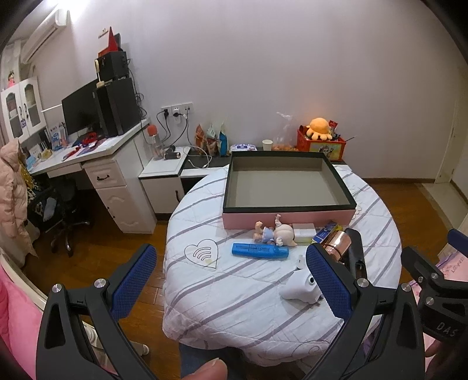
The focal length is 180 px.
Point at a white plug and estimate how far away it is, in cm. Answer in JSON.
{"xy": [301, 262], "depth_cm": 29.1}
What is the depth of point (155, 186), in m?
1.170
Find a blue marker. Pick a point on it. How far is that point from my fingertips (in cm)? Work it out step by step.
Where the fingertips would meet: pixel (229, 239), depth: about 13.1 cm
Blue marker: pixel (260, 250), depth: about 30.9 cm
Ahead = object depth - fingertip depth = 30.9 - 13.1 = 17.8 cm
Right of the fingertips: about 5.6 cm
Down from the fingertips: about 7.0 cm
Total distance = sqrt(ahead^2 + right^2 + down^2) = sqrt(17.8^2 + 5.6^2 + 7.0^2) = 19.9 cm
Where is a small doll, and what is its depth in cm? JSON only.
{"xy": [275, 234], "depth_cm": 32.4}
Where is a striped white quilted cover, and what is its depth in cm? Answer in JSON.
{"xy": [234, 292], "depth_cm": 26.1}
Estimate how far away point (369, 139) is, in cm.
123.8
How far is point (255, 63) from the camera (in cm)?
98.5
